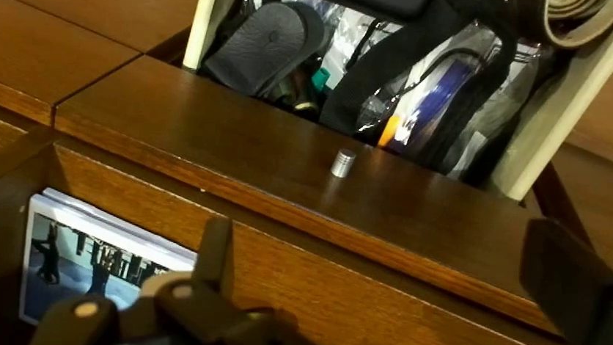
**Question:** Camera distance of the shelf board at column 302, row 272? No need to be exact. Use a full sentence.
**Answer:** In this image, the depth of the shelf board at column 302, row 272 is roughly 322 millimeters.

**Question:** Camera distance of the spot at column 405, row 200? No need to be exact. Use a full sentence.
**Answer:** The distance from the camera to the spot at column 405, row 200 is 367 millimeters.

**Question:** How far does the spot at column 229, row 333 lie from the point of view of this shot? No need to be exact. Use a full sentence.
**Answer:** From where the picture was taken, the spot at column 229, row 333 is about 93 millimeters away.

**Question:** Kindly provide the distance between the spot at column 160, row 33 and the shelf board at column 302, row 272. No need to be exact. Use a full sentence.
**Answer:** The vector from the spot at column 160, row 33 to the shelf board at column 302, row 272 has a length of 265 millimeters.

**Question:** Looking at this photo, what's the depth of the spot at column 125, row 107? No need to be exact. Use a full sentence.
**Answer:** The spot at column 125, row 107 appears at a camera distance of 342 millimeters.

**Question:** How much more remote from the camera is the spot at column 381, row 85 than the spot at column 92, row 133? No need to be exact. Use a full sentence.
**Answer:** Compared with the spot at column 92, row 133, the spot at column 381, row 85 is farther from the lens by 114 millimeters.

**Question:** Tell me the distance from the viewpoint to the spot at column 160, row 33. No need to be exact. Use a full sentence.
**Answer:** The spot at column 160, row 33 lies at roughly 468 millimeters from the camera.

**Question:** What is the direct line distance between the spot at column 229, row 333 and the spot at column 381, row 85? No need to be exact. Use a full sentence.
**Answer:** The actual distance between the spot at column 229, row 333 and the spot at column 381, row 85 is close to 360 millimeters.

